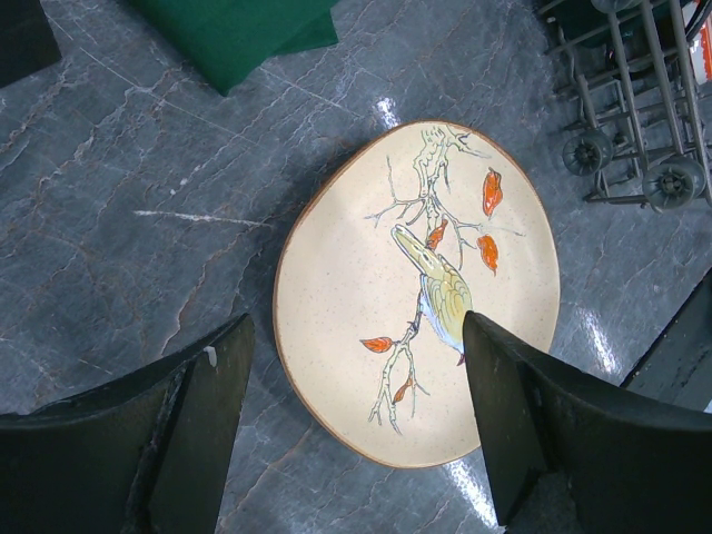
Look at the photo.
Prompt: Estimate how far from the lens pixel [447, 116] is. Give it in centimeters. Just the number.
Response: 28.5

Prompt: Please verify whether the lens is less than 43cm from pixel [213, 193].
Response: Yes

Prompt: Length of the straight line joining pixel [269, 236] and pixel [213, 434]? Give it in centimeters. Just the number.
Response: 14.0

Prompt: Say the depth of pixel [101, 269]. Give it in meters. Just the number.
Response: 0.199

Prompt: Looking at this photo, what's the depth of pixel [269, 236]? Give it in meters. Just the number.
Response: 0.235

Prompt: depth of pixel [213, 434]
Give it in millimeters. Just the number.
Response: 109

